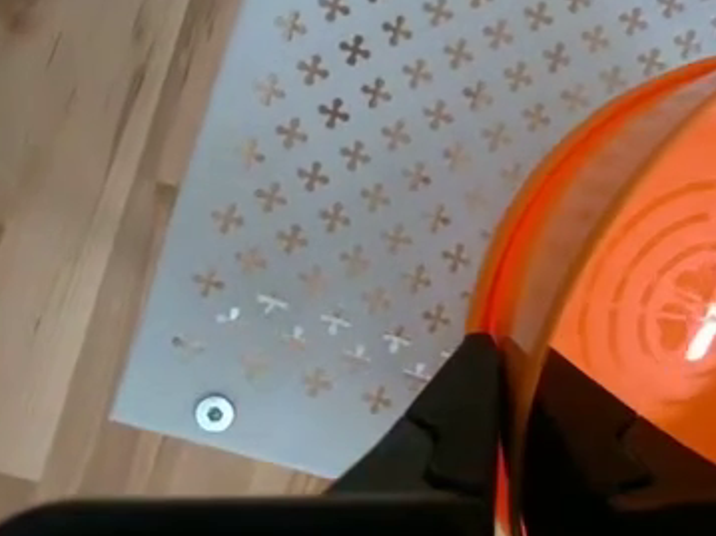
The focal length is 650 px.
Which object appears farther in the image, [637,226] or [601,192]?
[637,226]

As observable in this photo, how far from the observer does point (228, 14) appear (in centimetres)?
28.8

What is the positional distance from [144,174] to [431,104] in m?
0.176

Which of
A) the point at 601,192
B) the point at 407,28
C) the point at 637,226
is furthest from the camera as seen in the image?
the point at 407,28

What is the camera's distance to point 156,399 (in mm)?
165

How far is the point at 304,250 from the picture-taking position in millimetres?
161

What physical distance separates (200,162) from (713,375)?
0.128 meters

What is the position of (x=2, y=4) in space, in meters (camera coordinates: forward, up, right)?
(0.287, 0.110, -0.147)

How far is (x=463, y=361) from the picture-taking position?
3.59 inches

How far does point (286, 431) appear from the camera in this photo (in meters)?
0.166

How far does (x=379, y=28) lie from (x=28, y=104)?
19.8 centimetres

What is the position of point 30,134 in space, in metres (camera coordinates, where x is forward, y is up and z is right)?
(0.292, 0.057, -0.137)

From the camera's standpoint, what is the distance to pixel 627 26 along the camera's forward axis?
156 millimetres

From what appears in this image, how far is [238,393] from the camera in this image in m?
0.165

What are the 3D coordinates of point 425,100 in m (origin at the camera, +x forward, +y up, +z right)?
(0.157, 0.041, 0.017)

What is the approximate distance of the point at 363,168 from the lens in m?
0.159

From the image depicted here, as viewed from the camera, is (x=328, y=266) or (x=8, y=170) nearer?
(x=328, y=266)

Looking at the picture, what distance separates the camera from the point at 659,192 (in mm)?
122

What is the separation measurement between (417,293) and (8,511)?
0.245m

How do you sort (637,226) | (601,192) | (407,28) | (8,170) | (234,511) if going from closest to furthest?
(234,511) → (601,192) → (637,226) → (407,28) → (8,170)

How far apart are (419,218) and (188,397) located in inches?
2.81

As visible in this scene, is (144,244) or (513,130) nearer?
(513,130)
